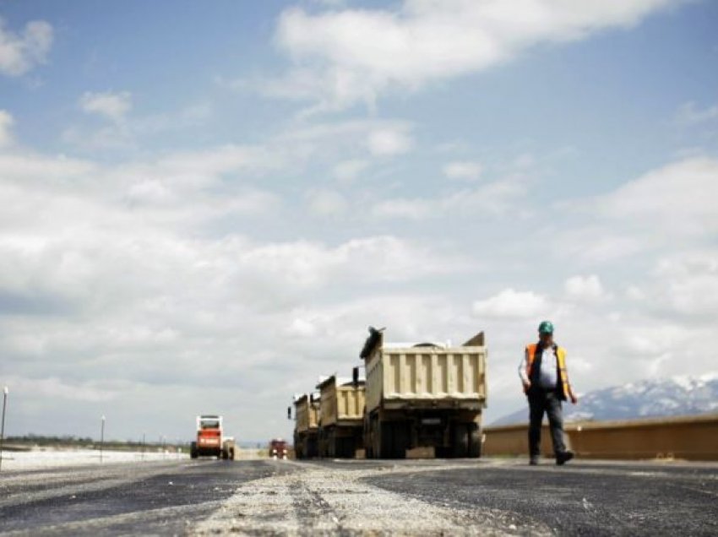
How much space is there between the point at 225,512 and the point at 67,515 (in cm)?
88

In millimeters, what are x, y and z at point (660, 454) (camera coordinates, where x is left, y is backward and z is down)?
(-6739, -22531, 4156)

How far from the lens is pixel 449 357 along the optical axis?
2344 centimetres

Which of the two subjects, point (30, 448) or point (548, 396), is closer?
point (548, 396)

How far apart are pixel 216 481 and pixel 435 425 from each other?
13.8 metres

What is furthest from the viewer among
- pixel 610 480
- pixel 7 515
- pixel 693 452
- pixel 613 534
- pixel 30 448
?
pixel 30 448

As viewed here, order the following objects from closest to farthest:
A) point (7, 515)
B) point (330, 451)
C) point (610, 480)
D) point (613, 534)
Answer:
1. point (613, 534)
2. point (7, 515)
3. point (610, 480)
4. point (330, 451)

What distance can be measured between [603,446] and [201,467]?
12.2 metres

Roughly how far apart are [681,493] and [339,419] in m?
24.9

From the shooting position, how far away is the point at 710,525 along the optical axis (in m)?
5.05

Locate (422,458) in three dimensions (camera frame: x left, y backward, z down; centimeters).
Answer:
(-155, -2459, 462)

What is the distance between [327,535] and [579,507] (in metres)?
2.54

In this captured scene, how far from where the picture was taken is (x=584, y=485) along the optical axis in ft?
29.0

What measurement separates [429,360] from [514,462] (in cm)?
504

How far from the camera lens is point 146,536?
412 cm

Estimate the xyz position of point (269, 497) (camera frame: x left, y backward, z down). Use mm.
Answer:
(595, -6742, 1531)

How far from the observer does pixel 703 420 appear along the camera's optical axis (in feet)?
68.2

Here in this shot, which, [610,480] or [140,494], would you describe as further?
[610,480]

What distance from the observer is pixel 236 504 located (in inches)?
240

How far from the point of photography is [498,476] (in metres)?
11.0

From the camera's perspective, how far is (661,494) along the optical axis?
24.9ft

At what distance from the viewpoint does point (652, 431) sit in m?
23.4

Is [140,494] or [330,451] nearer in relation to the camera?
[140,494]
